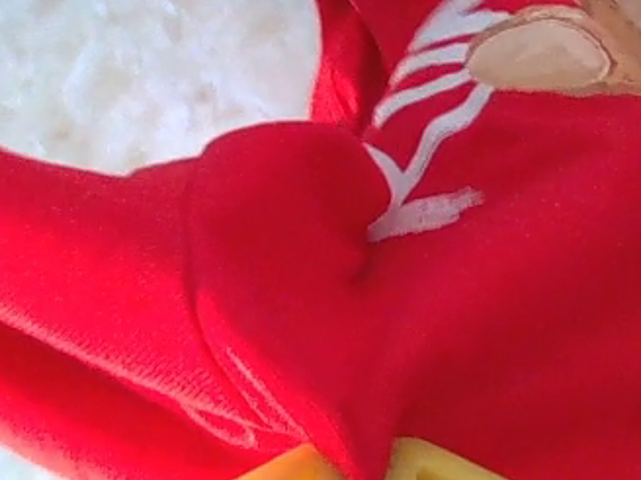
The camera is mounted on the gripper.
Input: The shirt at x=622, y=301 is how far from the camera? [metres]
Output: 0.158 metres
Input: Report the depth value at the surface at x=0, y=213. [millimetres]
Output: 106 millimetres
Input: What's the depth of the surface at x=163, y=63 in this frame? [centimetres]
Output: 45.5 centimetres
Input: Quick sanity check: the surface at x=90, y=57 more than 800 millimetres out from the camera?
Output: no
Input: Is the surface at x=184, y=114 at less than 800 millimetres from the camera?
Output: yes
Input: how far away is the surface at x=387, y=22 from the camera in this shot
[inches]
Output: 13.7 inches
